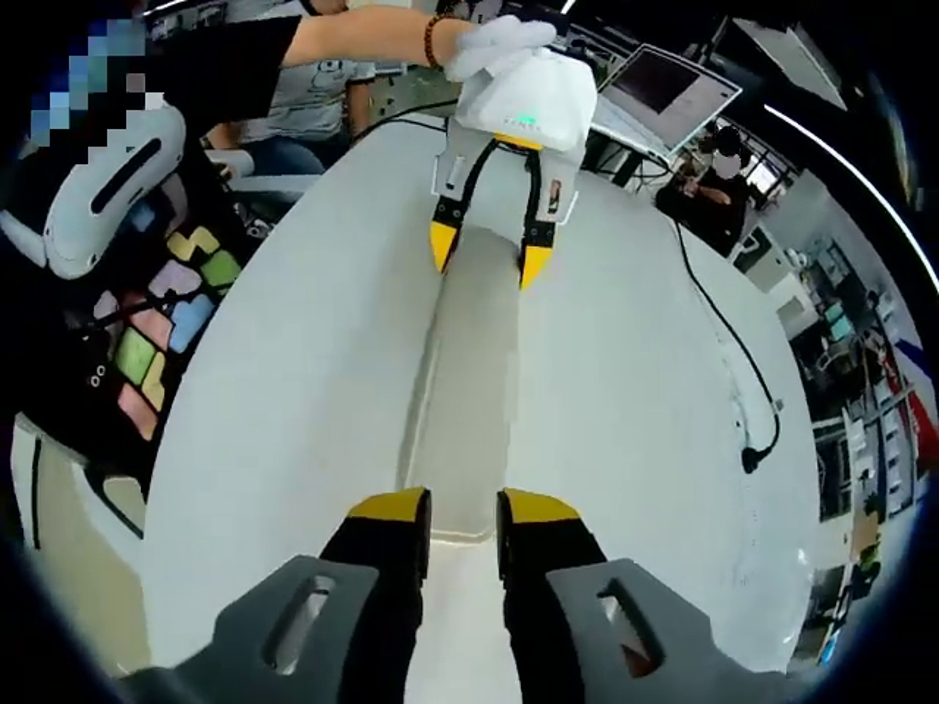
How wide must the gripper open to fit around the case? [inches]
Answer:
2.2 inches.
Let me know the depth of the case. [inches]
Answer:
6.7 inches.
